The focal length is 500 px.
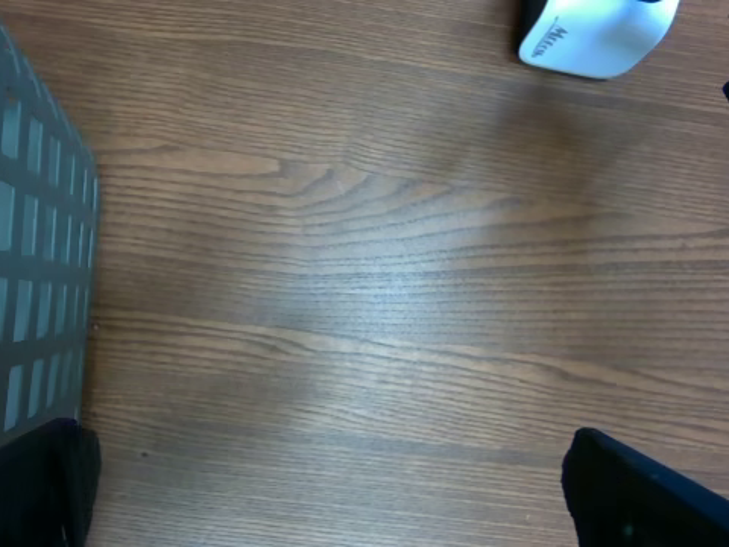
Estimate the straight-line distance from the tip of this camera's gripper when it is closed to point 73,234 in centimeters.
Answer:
23.7

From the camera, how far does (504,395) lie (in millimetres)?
378

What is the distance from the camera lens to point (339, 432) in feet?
1.166

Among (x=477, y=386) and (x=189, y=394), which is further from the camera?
(x=477, y=386)

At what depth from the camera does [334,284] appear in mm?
361

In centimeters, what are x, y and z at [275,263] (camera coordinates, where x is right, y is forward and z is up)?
(-6.5, 35.5, 0.7)

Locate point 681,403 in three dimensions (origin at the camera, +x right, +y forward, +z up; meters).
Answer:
(0.246, 0.401, -0.101)

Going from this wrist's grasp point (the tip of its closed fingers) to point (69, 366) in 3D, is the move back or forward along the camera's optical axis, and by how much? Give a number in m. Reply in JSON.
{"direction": "forward", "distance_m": 0.179}

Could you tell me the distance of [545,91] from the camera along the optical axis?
1.311 ft

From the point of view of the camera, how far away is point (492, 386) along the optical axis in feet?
1.235

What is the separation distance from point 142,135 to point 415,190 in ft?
0.672

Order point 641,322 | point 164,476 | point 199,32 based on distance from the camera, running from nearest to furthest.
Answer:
1. point 164,476
2. point 199,32
3. point 641,322

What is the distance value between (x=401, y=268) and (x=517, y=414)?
140 millimetres

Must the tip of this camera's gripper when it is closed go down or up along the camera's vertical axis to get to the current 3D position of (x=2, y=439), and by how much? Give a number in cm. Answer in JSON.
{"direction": "down", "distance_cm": 3.4}

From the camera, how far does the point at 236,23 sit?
1.190 ft

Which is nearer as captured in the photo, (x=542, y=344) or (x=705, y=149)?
(x=542, y=344)

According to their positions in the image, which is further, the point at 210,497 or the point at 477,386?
the point at 477,386

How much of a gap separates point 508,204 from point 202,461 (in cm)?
29.4

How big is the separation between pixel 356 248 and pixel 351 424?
0.128 meters

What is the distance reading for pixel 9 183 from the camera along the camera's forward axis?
183mm

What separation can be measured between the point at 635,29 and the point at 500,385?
266mm

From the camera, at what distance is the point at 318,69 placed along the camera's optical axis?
37.1 centimetres

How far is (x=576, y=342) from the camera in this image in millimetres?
390

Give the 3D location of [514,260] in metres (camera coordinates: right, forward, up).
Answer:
(0.113, 0.386, 0.010)

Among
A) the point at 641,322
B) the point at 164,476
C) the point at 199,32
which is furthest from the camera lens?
the point at 641,322

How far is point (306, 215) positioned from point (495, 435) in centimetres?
21.6

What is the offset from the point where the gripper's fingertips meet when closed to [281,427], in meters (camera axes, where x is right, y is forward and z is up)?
(-0.051, 0.254, -0.076)
